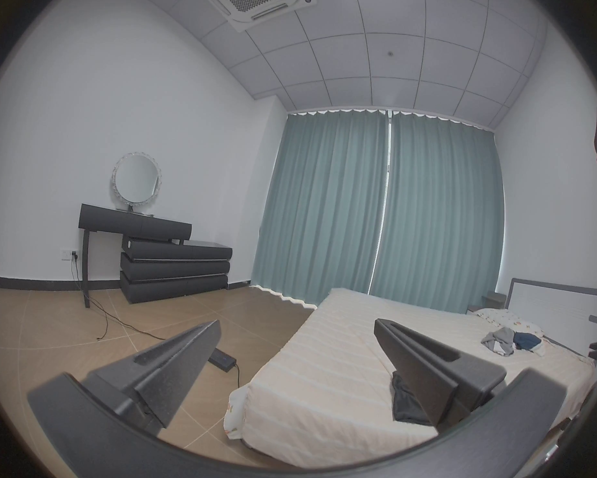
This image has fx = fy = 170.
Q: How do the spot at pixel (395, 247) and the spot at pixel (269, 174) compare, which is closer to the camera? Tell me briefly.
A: Closer: the spot at pixel (395, 247)
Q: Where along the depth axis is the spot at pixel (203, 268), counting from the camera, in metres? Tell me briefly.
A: Roughly 1.70 m from the viewpoint.
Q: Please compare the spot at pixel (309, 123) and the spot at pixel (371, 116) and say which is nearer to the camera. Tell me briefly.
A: the spot at pixel (371, 116)
